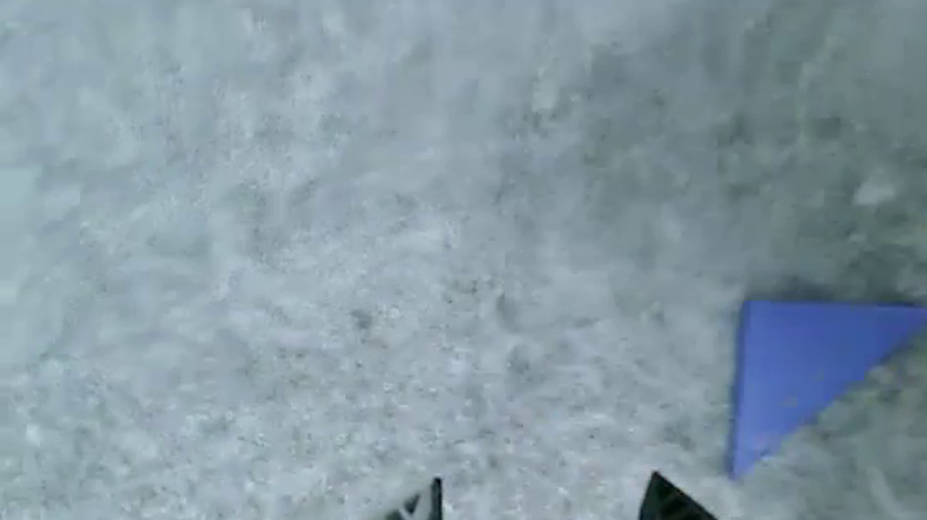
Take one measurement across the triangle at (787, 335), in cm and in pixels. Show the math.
Actual size: about 3.3 cm
Endpoints: (761, 301), (836, 397)
Apparent size = sqrt((836 - 761)^2 + (397 - 301)^2) = 122 px
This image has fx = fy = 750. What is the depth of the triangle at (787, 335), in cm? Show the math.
Depth = focal length * actual size / apparent size = 750 * 3.3 / 122 = 20.3 cm
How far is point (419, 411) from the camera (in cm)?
21.3
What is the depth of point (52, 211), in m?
0.207
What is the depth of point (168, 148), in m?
0.199
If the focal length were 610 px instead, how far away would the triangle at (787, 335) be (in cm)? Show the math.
Depth = focal length * actual size / apparent size = 610 * 3.3 / 122 = 16.5 cm
